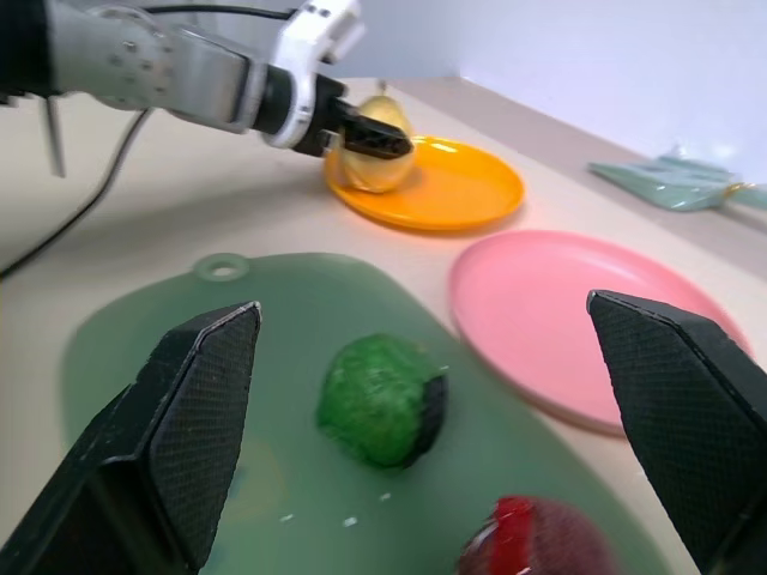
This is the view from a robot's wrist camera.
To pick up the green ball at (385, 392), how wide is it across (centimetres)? 5.4
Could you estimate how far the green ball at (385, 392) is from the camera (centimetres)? 19.1
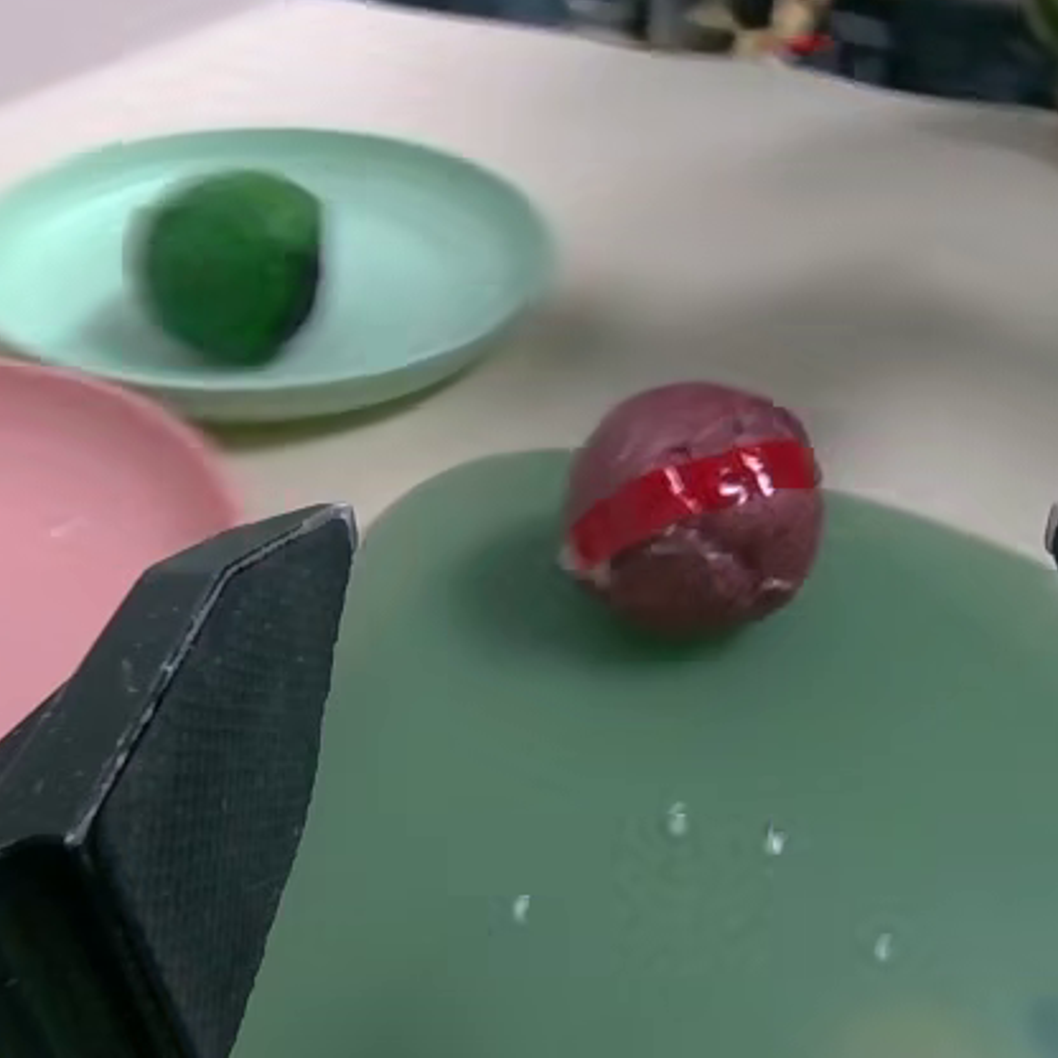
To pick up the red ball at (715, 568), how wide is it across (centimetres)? 5.6
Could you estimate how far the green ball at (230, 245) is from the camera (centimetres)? 29.4
